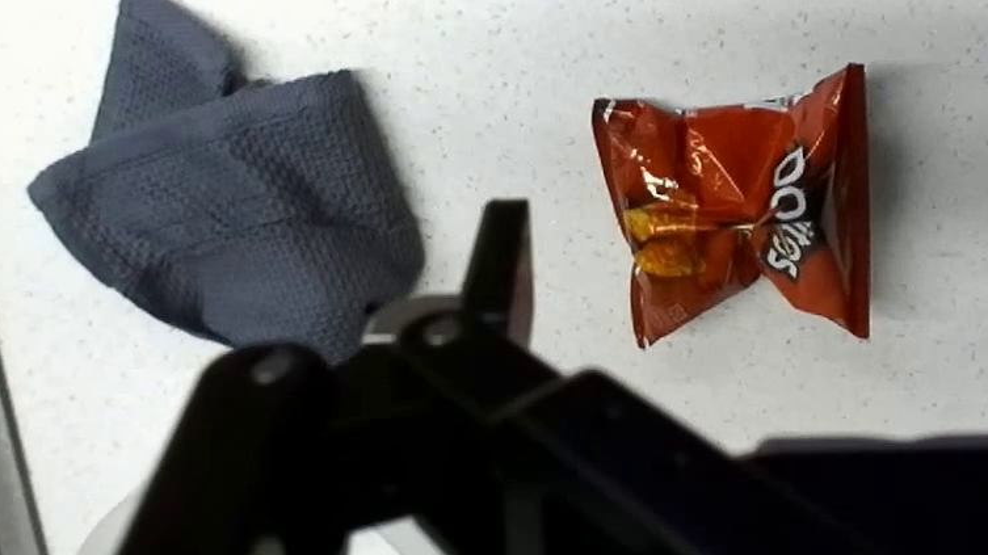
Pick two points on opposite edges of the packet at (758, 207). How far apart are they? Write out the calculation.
True span ≈ 11.5 cm
Edge pixels: (616, 217), (869, 200)
Span in pixels = √((869 - 616)² + (217 - 200)²) = 254 px
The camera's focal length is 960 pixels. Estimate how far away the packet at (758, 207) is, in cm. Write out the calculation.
Depth = focal length · true span / span in pixels = 960 · 11.5 / 254 = 43.5 cm
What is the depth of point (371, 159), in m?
0.48
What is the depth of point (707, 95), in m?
0.48
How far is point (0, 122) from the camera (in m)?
0.50
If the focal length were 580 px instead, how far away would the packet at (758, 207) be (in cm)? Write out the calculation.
Depth = focal length · true span / span in pixels = 580 · 11.5 / 254 = 26.3 cm
